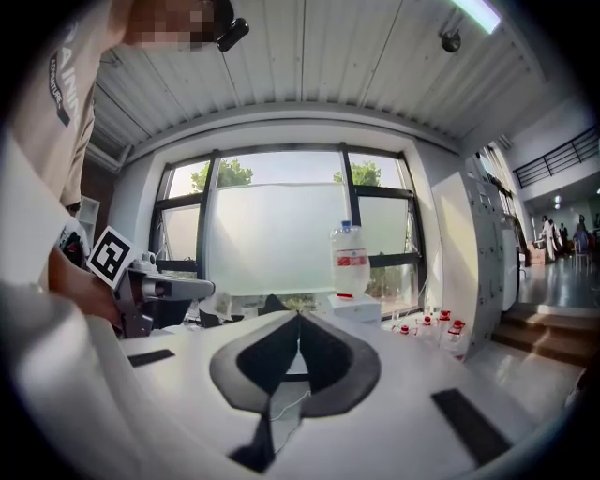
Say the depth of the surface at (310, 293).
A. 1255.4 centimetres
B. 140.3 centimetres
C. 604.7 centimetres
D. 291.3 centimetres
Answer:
B.
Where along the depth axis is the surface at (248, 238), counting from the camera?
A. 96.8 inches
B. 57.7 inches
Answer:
B.
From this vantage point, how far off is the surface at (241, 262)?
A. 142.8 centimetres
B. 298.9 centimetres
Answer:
A.
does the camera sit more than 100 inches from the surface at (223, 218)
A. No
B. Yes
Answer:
A.
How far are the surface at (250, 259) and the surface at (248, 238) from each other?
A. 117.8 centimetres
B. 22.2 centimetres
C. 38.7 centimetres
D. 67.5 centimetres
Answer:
B.
